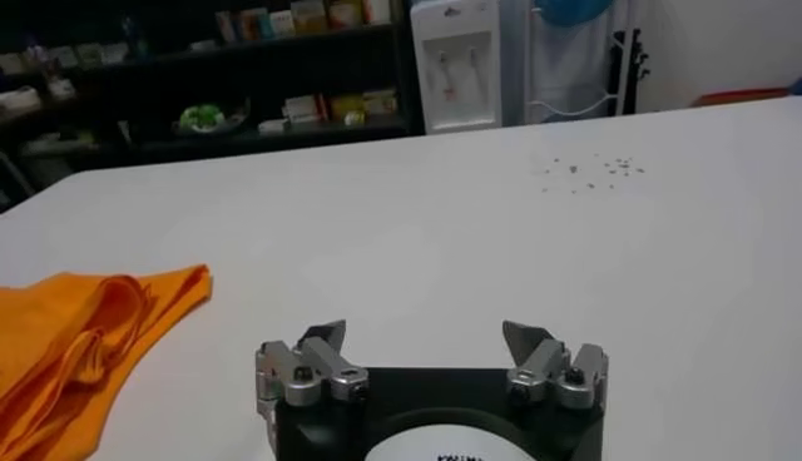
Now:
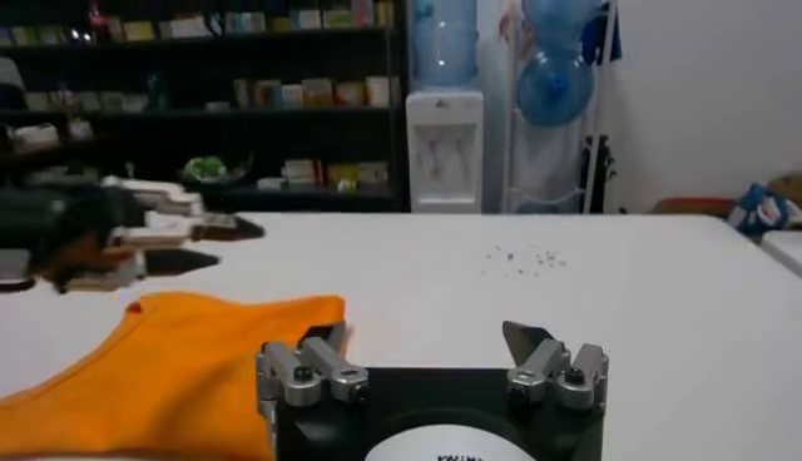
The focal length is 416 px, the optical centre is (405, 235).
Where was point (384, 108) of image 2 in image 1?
[385, 25]
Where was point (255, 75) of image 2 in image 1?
[238, 6]
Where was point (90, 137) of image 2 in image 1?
[73, 96]
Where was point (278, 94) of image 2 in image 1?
[266, 23]
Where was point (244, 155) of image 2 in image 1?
[241, 99]
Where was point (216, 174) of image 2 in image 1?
[213, 123]
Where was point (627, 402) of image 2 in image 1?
[782, 338]
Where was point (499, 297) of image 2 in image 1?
[572, 219]
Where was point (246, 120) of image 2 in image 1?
[236, 59]
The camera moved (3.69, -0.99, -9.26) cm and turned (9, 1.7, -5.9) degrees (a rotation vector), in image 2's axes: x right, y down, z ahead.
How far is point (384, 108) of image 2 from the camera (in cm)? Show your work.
Match in image 1: (385, 25)
Lens distortion: small
Without the rotation = (385, 25) rotated by (-9, -1.7, 5.9) degrees = (391, 100)
Parallax in y = 100 - 108 = -8 px, too small to triangulate
Depth by eye: about 169.5 cm
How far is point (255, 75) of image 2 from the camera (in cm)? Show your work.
Match in image 1: (238, 6)
Lens distortion: small
Without the rotation = (238, 6) rotated by (-9, -1.7, 5.9) degrees = (256, 68)
Parallax in y = 68 - 75 = -7 px, too small to triangulate
Depth by eye: about 204.1 cm
